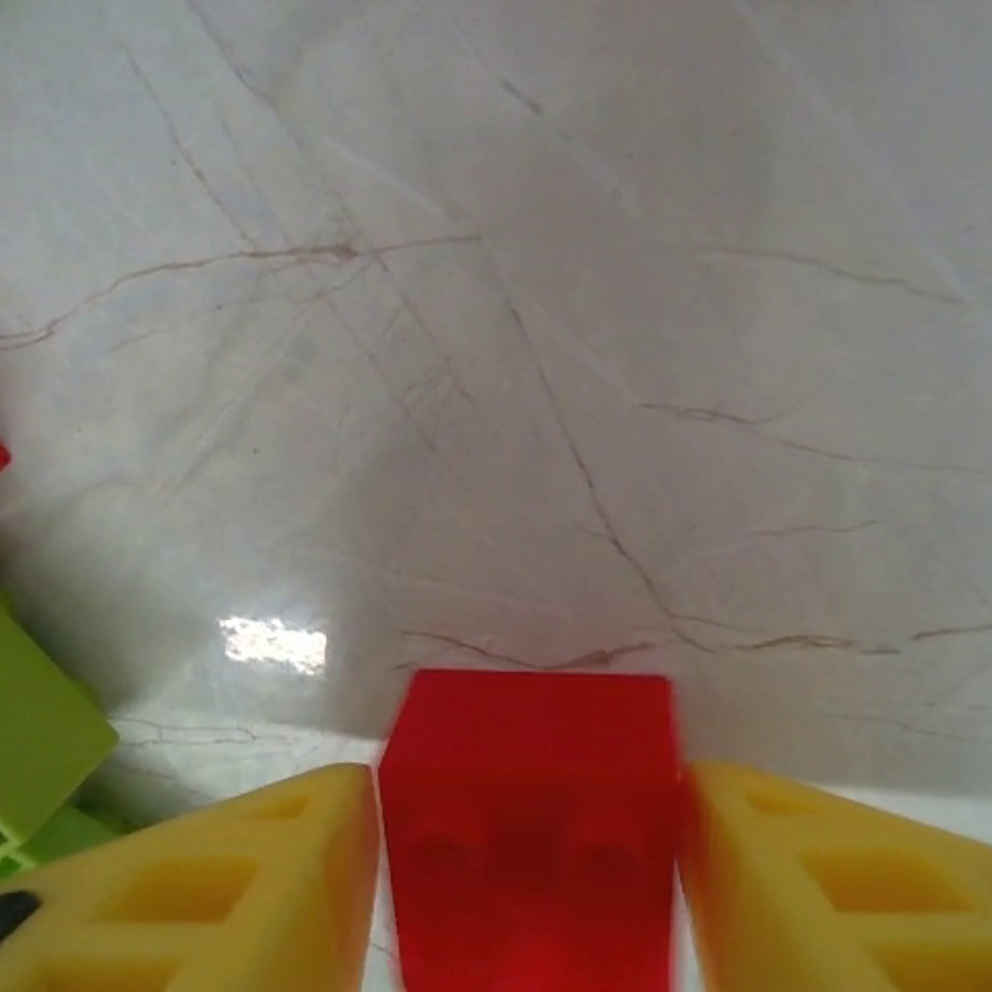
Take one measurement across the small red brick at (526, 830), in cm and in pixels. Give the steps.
Actual size ~ 3.0 cm
Opposite edges: (385, 830), (678, 830)
Size in the image = 678 - 385 = 293 px
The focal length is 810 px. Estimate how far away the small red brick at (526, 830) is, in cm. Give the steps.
Depth = focal length * actual size / size in the image = 810 * 3.0 / 293 = 8.3 cm
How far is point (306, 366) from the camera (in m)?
0.089
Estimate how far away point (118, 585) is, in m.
0.101
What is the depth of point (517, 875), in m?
0.084
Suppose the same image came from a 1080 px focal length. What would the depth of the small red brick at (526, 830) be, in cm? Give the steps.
Depth = focal length * actual size / size in the image = 1080 * 3.0 / 293 = 11.1 cm
